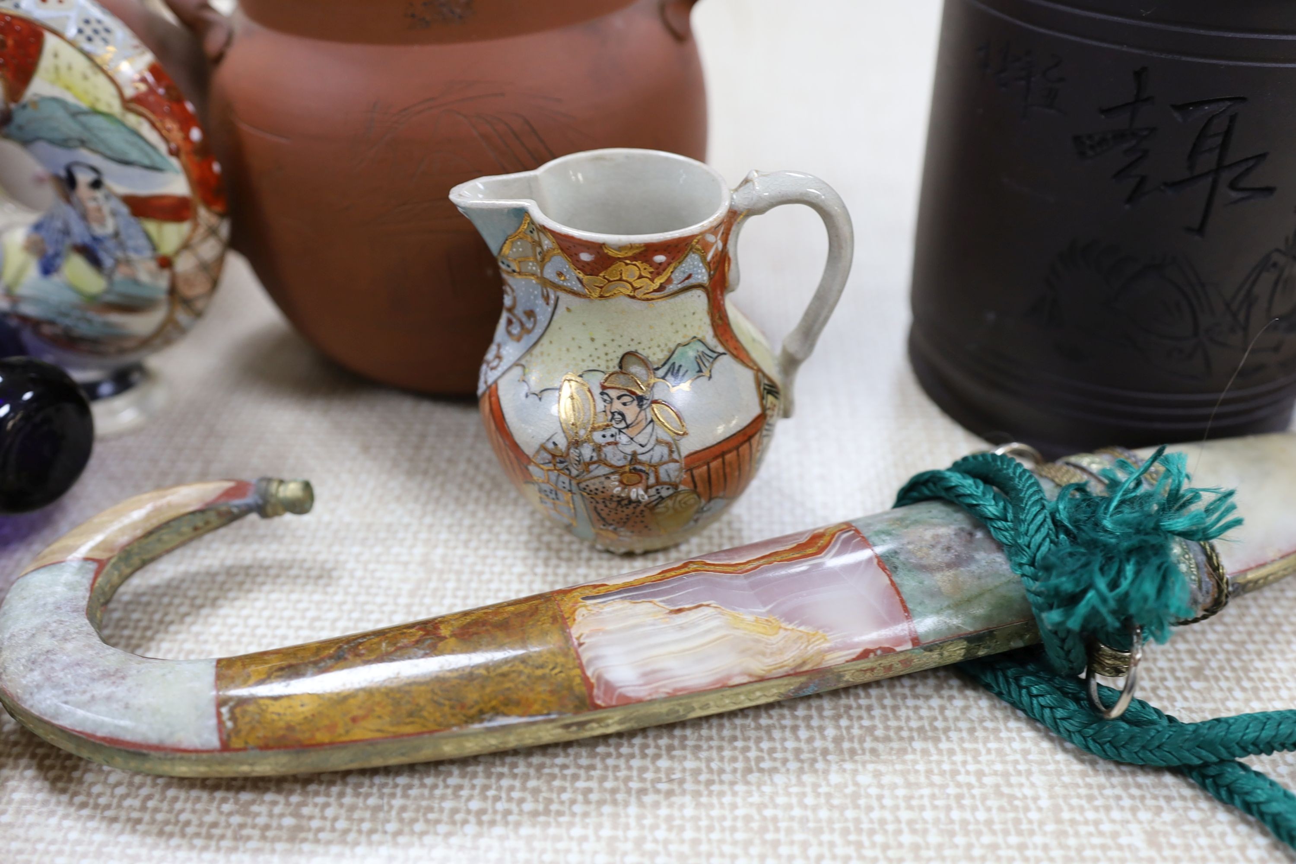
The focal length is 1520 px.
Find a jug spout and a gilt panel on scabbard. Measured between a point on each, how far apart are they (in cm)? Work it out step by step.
Jug spout: at (495, 204), depth ≈ 31.5 cm
Gilt panel on scabbard: at (419, 685), depth ≈ 29.8 cm
Difference across the image ≈ 9.8 cm
Depth difference = 31.5 - 29.8 = 1.7 cm
Straight-line distance = √(difference across the image² + depth difference²) = √(9.8² + 1.7²) = 9.9 cm
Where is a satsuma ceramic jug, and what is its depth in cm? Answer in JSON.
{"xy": [636, 340], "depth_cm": 32.2}
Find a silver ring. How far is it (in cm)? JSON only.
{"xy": [1124, 687], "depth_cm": 30.3}
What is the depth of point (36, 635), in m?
0.307
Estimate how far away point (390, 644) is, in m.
0.305
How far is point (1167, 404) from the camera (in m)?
0.366
